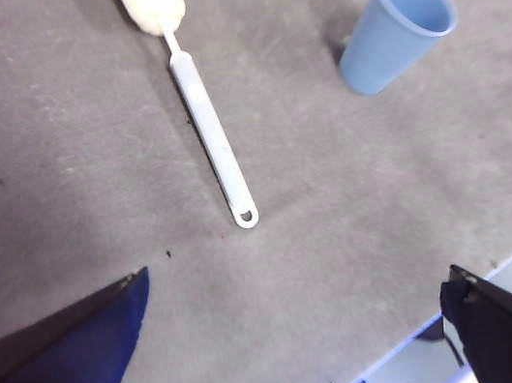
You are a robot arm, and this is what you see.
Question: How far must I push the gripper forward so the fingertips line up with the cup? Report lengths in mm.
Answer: 323 mm.

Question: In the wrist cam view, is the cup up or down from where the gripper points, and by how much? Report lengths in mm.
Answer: Up 67 mm.

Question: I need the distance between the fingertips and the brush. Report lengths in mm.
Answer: 279 mm.

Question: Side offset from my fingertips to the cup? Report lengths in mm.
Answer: Right 85 mm.

